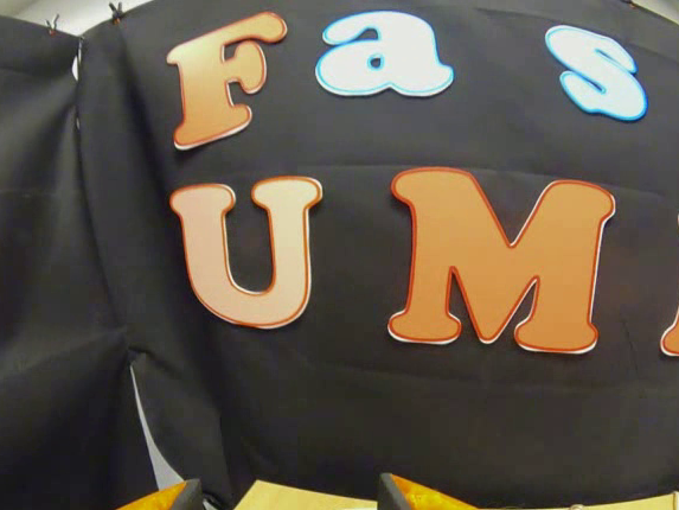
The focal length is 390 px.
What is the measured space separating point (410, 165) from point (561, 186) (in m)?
0.248

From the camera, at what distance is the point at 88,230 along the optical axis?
781 millimetres

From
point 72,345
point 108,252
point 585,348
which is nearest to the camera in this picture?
point 585,348

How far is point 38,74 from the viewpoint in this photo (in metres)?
0.621

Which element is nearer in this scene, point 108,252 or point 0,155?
point 0,155

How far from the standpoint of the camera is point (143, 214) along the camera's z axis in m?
0.794

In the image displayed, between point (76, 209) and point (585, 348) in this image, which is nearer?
point (585, 348)

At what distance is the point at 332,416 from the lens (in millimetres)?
675

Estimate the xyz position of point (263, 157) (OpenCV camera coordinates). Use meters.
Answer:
(-0.132, -0.207, 0.667)

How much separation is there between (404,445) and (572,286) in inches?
17.43

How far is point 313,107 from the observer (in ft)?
2.073

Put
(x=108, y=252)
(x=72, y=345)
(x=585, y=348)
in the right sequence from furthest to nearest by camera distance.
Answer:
(x=108, y=252)
(x=72, y=345)
(x=585, y=348)

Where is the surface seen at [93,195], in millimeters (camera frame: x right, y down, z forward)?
(-586, -191, 774)

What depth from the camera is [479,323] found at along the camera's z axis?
56.5cm

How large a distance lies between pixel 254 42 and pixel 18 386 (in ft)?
2.962

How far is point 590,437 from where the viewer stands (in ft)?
1.671

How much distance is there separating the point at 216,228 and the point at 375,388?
457 millimetres

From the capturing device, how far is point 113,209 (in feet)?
2.555

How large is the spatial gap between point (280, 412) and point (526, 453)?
515mm

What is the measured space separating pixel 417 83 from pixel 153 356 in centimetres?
89.7

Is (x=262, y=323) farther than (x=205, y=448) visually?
No

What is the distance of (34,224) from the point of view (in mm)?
615

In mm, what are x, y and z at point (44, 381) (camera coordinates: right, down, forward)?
(-591, 270, 551)
